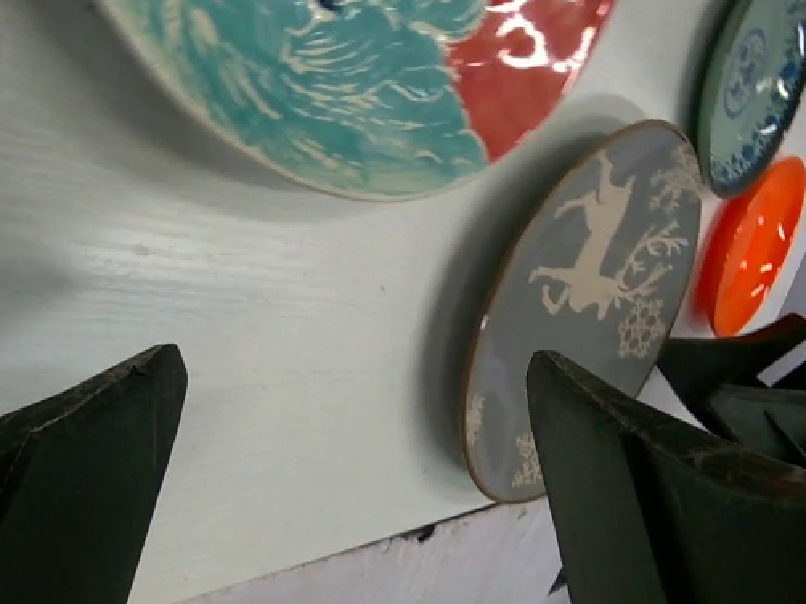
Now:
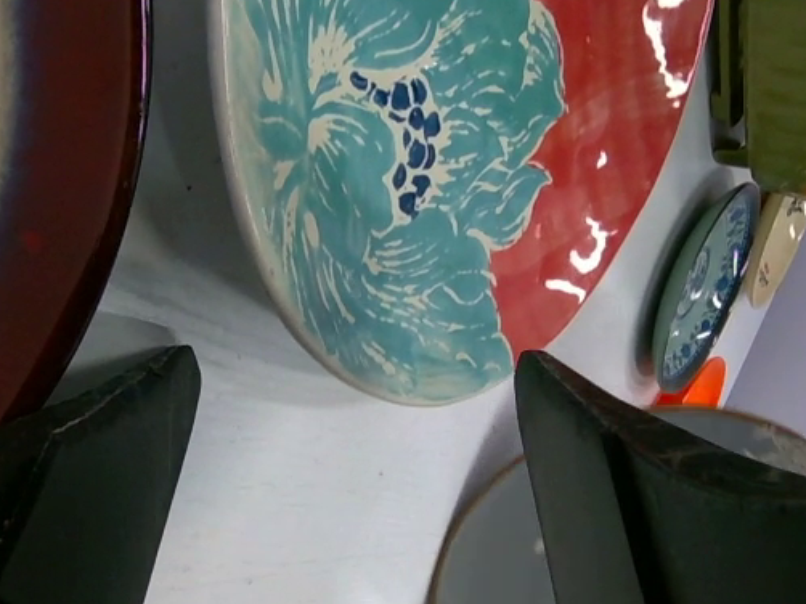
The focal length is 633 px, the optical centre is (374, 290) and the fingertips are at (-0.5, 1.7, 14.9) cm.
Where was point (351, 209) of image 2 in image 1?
[255, 7]
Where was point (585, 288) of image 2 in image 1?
[569, 73]
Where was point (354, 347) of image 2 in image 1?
[281, 142]
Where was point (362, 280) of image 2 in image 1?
[283, 79]
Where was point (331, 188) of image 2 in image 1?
out of view
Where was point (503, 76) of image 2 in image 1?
out of view
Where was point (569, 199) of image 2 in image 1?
out of view
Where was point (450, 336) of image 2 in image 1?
[407, 134]
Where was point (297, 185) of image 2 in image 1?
out of view
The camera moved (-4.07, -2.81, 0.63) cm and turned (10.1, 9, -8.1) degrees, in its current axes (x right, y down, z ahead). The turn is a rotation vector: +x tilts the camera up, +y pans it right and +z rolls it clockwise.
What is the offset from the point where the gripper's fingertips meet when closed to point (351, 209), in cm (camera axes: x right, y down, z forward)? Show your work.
Match in image 1: (255, 7)
Lens distortion: small
Without the rotation = (255, 7) rotated by (-10.1, -9, 8.1) degrees = (192, 104)
Parallax in x = 192 - 351 = -159 px
Pixels from centre = 192 - 374 = -182 px
Depth = (focal length * move right - pixels from centre * move ahead) / parallax = (633 * (-4.07) - (-182) * 0.63) / (-159) = (-2576.31 - (-114.66)) / (-159) = -2461.65 / (-159) = 15.5 cm
Right of the camera = (x - centre x) * depth / focal length = (351 - 374) * 15.5 / 633 = -0.6 cm
Down from the camera = (y - centre y) * depth / focal length = (209 - 290) * 15.5 / 633 = -2.0 cm
From the fingertips = (right, down, depth) - fingertips = (-0.6, -2.0, 15.5) - (-0.5, 1.7, 14.9) = (-0.1, -3.7, 0.6) cm
Between the fingers? no
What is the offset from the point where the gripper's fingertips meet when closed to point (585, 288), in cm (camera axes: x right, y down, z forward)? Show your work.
Match in image 1: (569, 73)
Lens distortion: small
Without the rotation = (569, 73) rotated by (-10.1, -9, 8.1) degrees = (478, 217)
Parallax in x = 478 - 585 = -107 px
Pixels from centre = 478 - 374 = 104 px
Depth = (focal length * move right - pixels from centre * move ahead) / parallax = (633 * (-4.07) - 104 * 0.63) / (-107) = (-2576.31 - 65.52) / (-107) = -2641.83 / (-107) = 24.7 cm
Right of the camera = (x - centre x) * depth / focal length = (585 - 374) * 24.7 / 633 = 8.2 cm
Down from the camera = (y - centre y) * depth / focal length = (288 - 290) * 24.7 / 633 = -0.1 cm
From the fingertips = (right, down, depth) - fingertips = (8.2, -0.1, 24.7) - (-0.5, 1.7, 14.9) = (8.7, -1.8, 9.8) cm
Between the fingers? no
